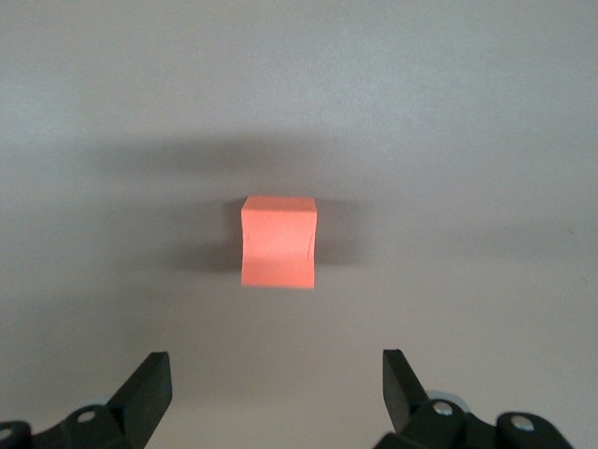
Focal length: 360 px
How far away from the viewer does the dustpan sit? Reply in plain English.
I don't see any dustpan in this image.
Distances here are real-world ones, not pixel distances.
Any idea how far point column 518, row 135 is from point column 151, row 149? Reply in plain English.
Estimated: 12.9 in.
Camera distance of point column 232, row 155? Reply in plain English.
The camera is 12.8 in from point column 232, row 155.
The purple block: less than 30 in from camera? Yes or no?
I don't see the purple block anywhere in the frame.
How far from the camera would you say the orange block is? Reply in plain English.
That's 11.5 in.
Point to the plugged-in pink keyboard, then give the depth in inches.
I can't spot any plugged-in pink keyboard.
